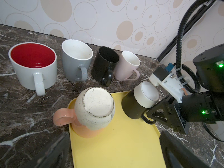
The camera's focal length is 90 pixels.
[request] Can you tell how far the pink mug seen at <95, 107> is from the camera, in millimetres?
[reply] 186 mm.
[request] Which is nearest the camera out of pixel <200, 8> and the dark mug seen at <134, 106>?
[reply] The dark mug seen at <134, 106>.
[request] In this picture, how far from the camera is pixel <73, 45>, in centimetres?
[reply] 27.8 cm.
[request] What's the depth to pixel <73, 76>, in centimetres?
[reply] 28.2 cm.
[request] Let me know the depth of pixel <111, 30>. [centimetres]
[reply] 51.5 cm.
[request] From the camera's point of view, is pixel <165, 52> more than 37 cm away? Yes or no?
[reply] Yes.
